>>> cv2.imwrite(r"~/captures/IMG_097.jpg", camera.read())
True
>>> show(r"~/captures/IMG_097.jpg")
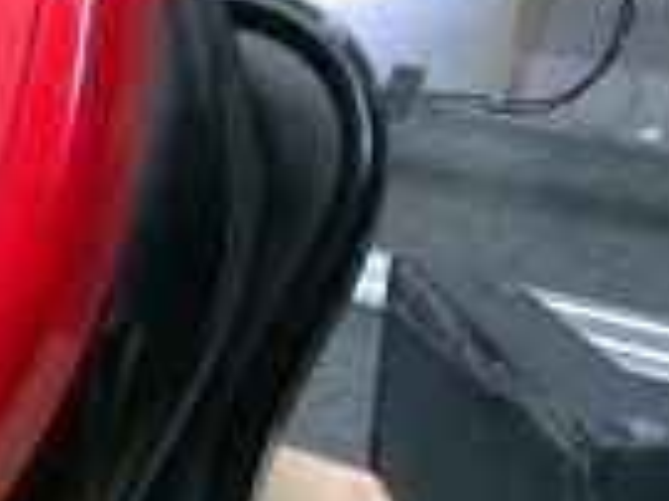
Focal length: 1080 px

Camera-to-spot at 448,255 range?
Roughly 148 centimetres

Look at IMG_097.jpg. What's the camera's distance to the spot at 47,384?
Roughly 14 centimetres

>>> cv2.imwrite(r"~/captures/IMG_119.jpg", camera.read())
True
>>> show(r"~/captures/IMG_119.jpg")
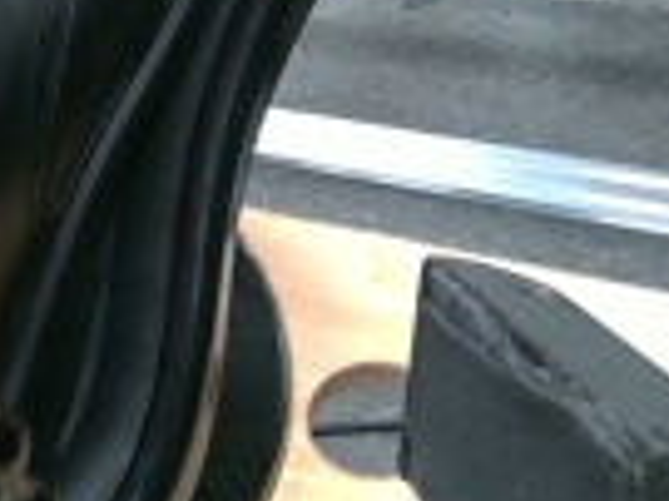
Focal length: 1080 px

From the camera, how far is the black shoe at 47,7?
Roughly 24 centimetres

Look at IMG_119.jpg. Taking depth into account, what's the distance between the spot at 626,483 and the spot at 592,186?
Roughly 132 centimetres

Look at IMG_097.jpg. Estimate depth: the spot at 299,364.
Roughly 33 centimetres

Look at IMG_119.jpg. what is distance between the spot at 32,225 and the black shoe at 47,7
Roughly 5 centimetres

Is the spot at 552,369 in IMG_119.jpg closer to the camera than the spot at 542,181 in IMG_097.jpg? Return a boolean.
True

